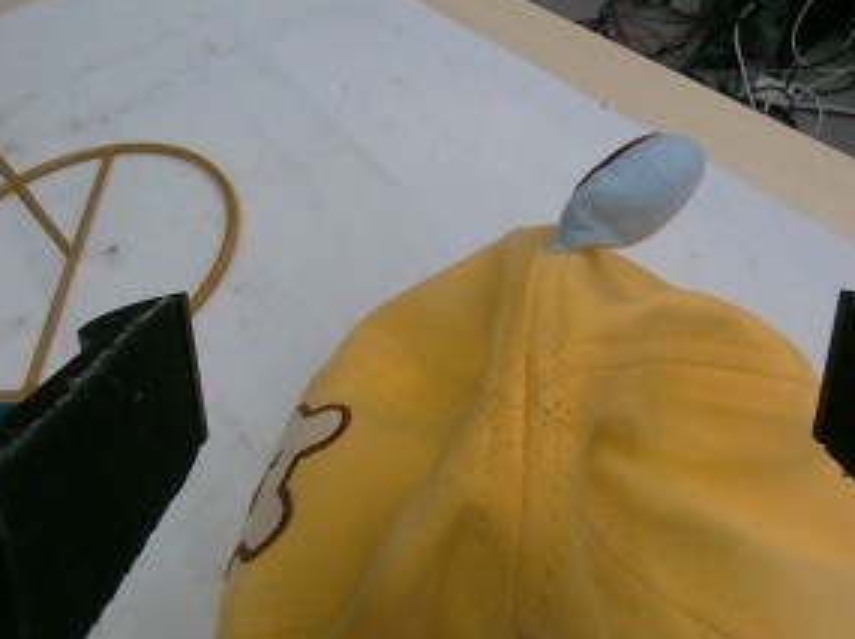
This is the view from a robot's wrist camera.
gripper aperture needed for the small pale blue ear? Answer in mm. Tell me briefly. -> About 19 mm across.
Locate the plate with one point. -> I can't tell, because I don't see any plate.
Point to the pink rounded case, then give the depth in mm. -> This image doesn't seem to have a pink rounded case in it.
